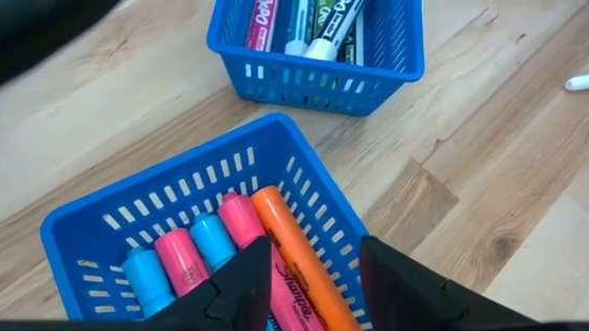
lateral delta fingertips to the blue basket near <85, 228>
left by 94 millimetres
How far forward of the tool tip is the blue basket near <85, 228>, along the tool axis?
approx. 32 millimetres
